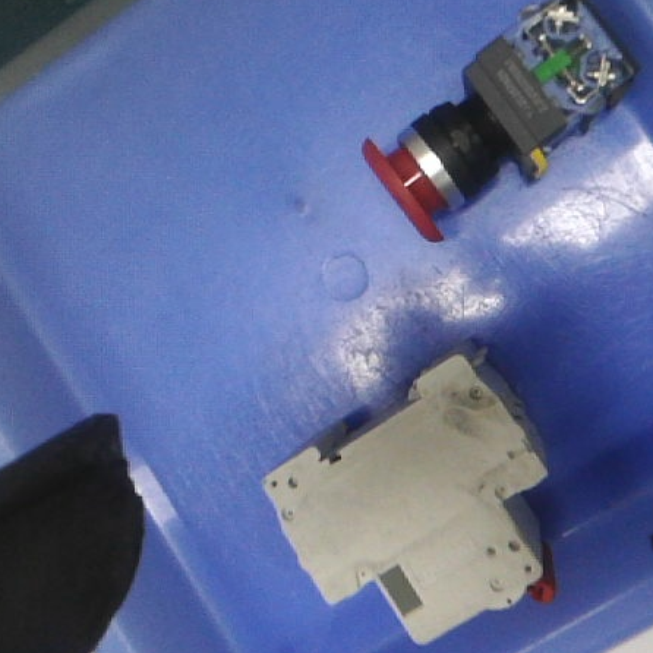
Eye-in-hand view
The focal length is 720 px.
Order the white breaker @ (x=410, y=505) and the blue tray @ (x=180, y=255) by distance to the camera: which is closest?
The white breaker.

Looking at the white breaker @ (x=410, y=505), how wide is it?
0.077 m.

